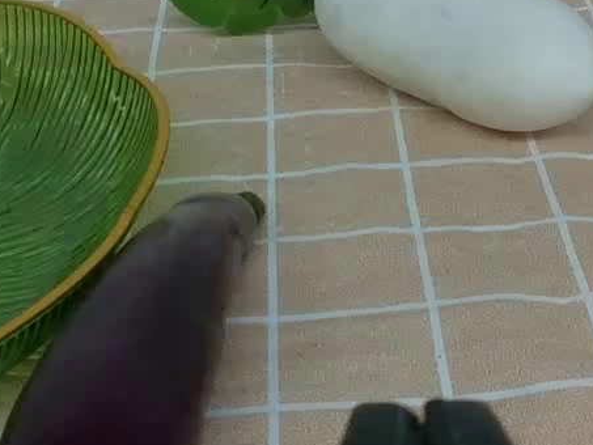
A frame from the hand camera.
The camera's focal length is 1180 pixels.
**How far away does point (70, 261) sit from the point where this was shot?**
Looks like 37.8 cm.

**Depth estimate for point (365, 210), please.**
Roughly 40.4 cm.

**If you measured straight from point (85, 314) to point (347, 177) with a ruler, what would you get?**
roughly 14.2 cm

